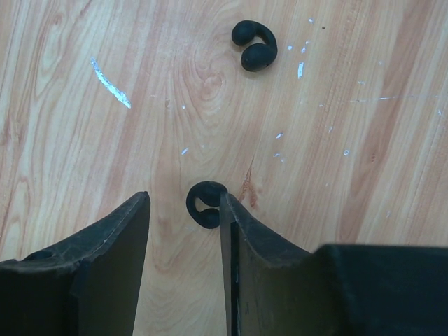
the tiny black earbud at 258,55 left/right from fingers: 3.9 centimetres to the right.
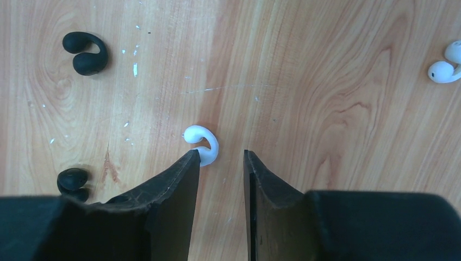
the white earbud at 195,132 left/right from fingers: 1.6 centimetres to the left.
